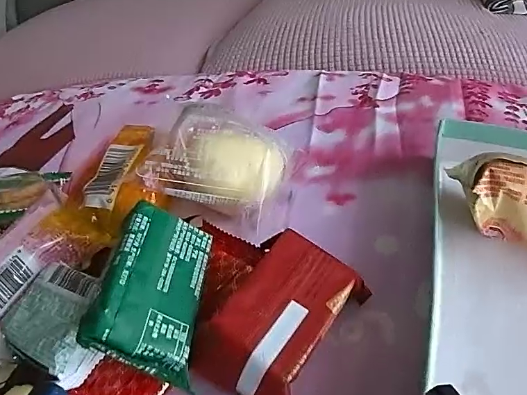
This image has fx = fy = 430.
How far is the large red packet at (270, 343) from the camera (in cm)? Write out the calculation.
Real span ≈ 7.3 cm
Edge pixels: (237, 394), (330, 255)
Span in pixels = √((330 − 237)² + (394 − 255)²) = 167 px
Depth = focal length × real span ÷ span in pixels = 430 × 7.3 ÷ 167 = 18.8 cm
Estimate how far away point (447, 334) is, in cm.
17.6
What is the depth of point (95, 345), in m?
0.160
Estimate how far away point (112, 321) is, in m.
0.161
